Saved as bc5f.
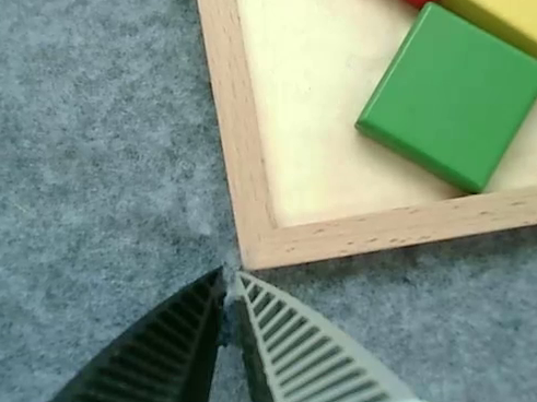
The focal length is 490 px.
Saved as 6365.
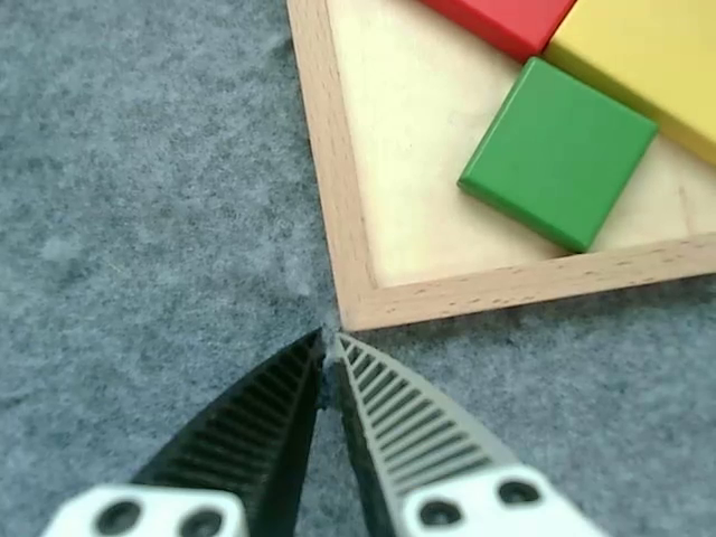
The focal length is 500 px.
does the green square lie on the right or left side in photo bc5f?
right

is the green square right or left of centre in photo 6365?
right

